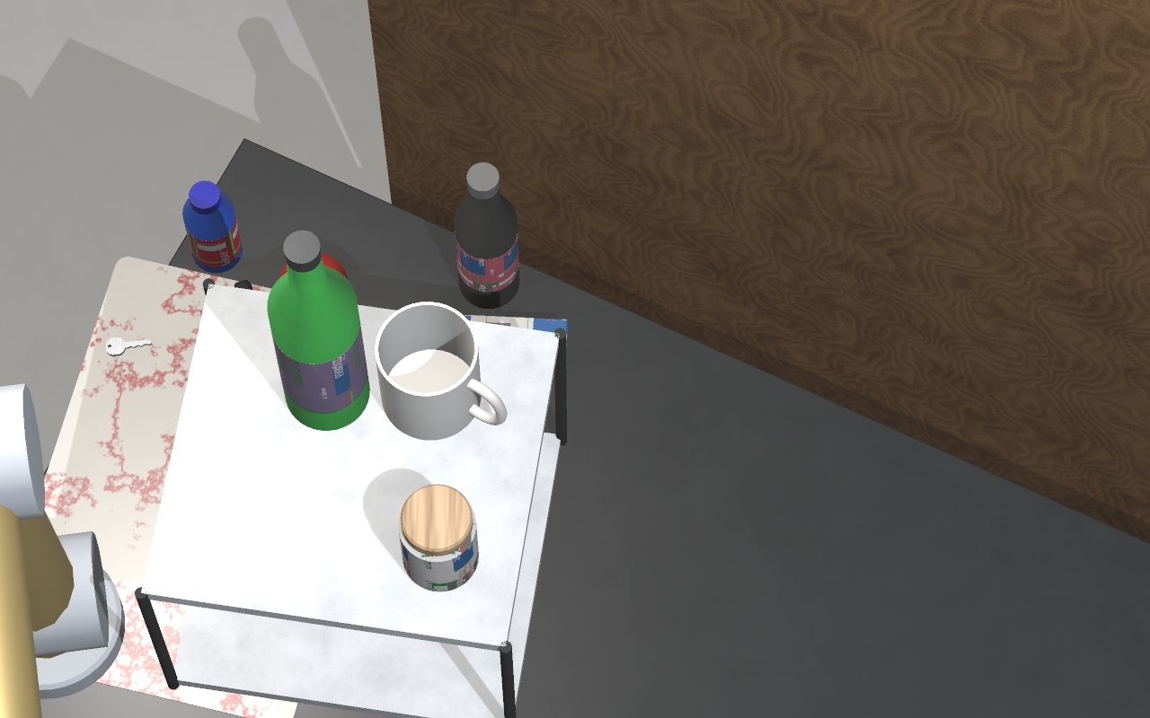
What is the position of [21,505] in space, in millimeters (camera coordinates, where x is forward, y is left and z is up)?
(2682, 440, -117)

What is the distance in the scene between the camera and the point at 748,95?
342.4cm

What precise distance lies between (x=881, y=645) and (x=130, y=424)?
0.755 metres

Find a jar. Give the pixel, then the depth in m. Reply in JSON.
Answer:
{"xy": [438, 538], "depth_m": 2.850}

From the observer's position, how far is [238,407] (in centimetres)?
300.8

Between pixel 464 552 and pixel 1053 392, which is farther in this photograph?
pixel 1053 392

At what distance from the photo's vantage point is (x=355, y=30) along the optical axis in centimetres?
431.8

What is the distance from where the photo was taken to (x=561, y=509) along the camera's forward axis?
10.646 ft

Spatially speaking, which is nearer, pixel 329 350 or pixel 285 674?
pixel 329 350

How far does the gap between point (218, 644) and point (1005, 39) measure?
92.4 cm

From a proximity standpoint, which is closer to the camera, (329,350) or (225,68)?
(329,350)

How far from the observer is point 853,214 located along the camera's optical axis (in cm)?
354.6

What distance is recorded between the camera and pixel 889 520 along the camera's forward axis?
10.629 feet

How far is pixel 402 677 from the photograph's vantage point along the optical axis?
3161 millimetres

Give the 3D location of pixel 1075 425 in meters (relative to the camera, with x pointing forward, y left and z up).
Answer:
(3.743, -0.555, -0.074)

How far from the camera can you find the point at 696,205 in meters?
3.706

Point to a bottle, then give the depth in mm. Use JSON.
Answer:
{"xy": [317, 338], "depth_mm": 2823}

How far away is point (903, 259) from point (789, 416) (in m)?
0.370

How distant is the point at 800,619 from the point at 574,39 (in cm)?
68.4
